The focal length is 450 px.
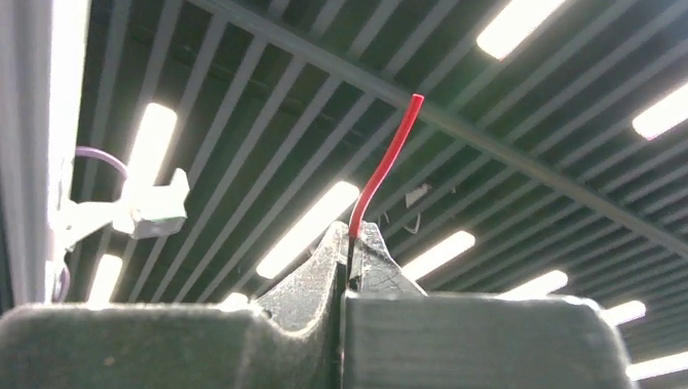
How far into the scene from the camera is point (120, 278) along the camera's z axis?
11.170 feet

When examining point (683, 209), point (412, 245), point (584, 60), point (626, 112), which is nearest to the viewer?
point (584, 60)

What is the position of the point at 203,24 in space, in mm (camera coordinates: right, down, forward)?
(-561, -687, 1807)

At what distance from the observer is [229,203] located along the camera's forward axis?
2559mm

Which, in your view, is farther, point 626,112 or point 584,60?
point 626,112

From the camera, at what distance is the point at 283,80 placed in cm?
183.5

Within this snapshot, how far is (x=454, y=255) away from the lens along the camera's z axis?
2.52 metres

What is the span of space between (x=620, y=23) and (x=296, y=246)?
197.4cm

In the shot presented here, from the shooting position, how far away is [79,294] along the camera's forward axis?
373.4cm

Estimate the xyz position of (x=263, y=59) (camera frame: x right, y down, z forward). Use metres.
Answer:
(-0.339, -0.577, 1.902)

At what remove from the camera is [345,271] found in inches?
4.11

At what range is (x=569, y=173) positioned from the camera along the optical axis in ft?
6.49

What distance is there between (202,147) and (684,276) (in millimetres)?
2743

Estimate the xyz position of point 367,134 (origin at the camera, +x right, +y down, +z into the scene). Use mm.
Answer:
(111, -278, 2064)

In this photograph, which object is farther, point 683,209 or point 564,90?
point 683,209

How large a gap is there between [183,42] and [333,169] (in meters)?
0.89

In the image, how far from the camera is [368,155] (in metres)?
2.07

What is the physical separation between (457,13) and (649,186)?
122.4 cm

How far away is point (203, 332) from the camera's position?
0.03 metres

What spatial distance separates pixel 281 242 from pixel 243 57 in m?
1.20

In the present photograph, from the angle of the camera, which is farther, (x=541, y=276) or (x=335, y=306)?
(x=541, y=276)

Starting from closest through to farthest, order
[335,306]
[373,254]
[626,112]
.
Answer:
[335,306] → [373,254] → [626,112]

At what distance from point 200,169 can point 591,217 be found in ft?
6.51
